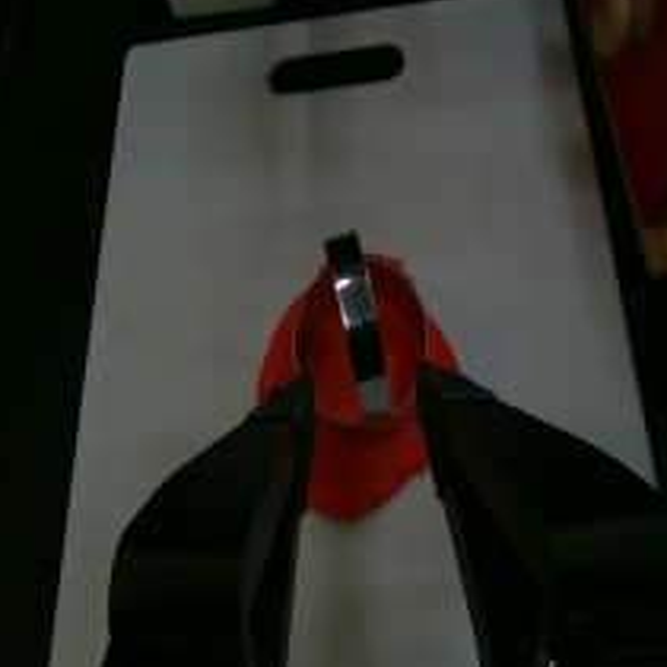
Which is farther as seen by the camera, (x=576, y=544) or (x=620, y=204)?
(x=620, y=204)

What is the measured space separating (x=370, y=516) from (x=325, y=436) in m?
0.035

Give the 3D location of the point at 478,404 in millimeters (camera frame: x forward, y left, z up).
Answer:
(110, -32, -12)

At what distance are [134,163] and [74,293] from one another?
7.2cm

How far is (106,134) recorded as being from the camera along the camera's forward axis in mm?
326

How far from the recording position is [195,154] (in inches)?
12.24

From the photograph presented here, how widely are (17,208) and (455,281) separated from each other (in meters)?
0.276

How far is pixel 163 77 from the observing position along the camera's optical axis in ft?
1.094

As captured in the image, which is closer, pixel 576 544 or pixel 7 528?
pixel 576 544

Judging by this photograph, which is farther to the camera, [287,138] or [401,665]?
[287,138]

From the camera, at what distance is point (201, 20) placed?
1.131 ft

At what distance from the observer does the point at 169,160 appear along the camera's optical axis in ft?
1.023

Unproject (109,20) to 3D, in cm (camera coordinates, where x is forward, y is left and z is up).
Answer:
(35.7, 16.2, 17.0)

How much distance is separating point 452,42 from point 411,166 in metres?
0.074

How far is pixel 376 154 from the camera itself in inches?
11.51

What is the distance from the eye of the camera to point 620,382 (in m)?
0.236

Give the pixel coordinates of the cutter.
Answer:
(347, 319)

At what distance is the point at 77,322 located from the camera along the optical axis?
287 mm
